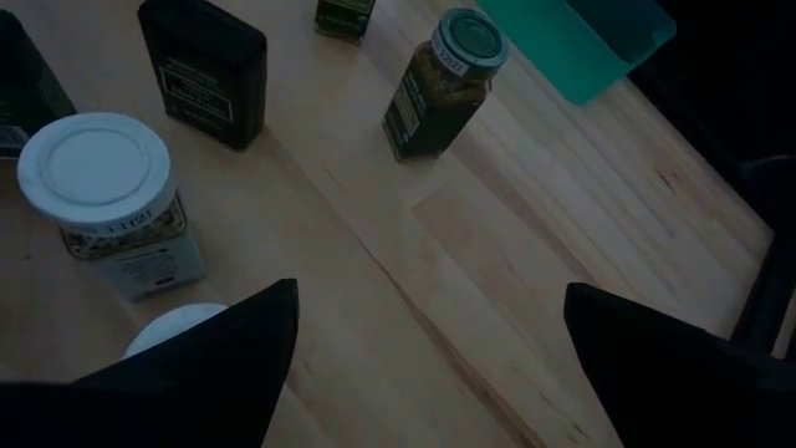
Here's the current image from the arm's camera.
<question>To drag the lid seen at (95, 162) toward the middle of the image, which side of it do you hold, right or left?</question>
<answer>right</answer>
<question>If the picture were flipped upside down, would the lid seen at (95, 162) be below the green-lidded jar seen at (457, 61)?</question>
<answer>no</answer>
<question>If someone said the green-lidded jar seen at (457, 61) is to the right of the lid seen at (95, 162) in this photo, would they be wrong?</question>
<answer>no</answer>
